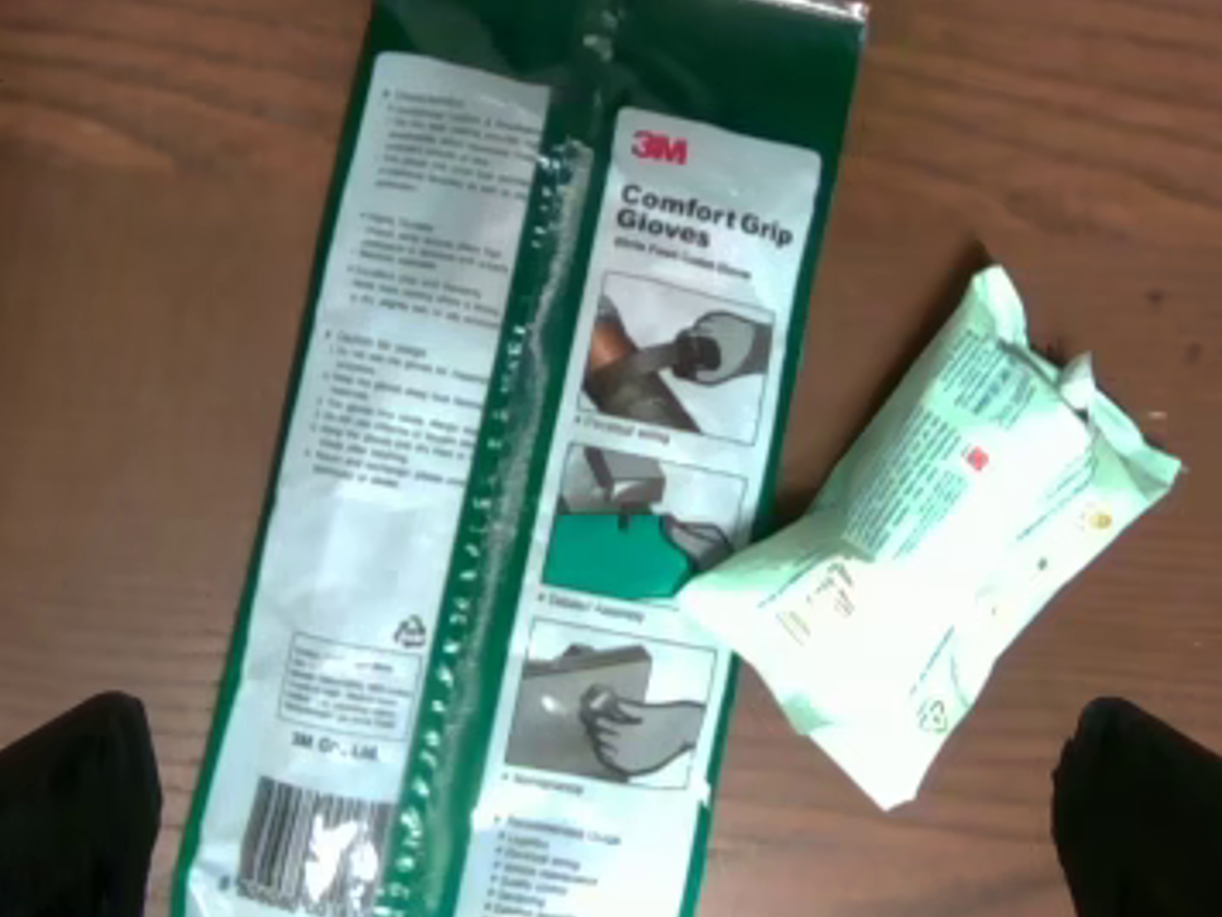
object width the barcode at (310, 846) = 3.4 cm
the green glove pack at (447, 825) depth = 28.2 cm
